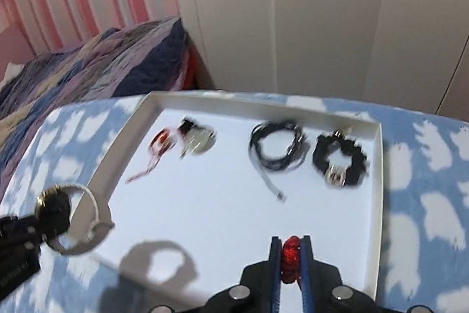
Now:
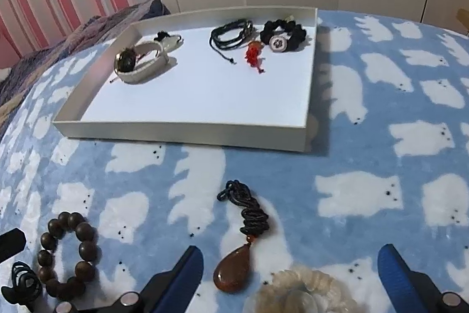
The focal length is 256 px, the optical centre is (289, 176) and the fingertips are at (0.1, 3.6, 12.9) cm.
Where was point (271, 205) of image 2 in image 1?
out of view
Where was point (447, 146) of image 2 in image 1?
out of view
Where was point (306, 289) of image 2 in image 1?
out of view
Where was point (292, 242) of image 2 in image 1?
out of view
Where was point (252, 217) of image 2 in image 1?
out of view
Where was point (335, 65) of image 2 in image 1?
[395, 213]
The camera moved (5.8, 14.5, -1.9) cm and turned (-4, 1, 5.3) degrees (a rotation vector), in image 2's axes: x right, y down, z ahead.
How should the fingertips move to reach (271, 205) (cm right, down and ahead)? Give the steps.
In image 1: out of view, so can't triangulate
Depth ≈ 20.0 cm
Right of the camera = (x - centre x) × depth / focal length = (271 - 289) × 20.0 / 256 = -1.4 cm
Down from the camera = (y - centre y) × depth / focal length = (205 - 176) × 20.0 / 256 = 2.3 cm
From the fingertips = (right, down, depth) - fingertips = (-1.4, 2.3, 20.0) - (0.1, 3.6, 12.9) = (-1.5, -1.3, 7.1) cm
Between the fingers? no
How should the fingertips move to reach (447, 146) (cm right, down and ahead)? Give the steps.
In image 1: out of view, so can't triangulate
Depth ≈ 22.3 cm
Right of the camera ≈ 16.1 cm
Down from the camera ≈ -3.1 cm
From the fingertips = (right, down, depth) - fingertips = (16.1, -3.1, 22.3) - (0.1, 3.6, 12.9) = (16.0, -6.7, 9.4) cm
Between the fingers? no
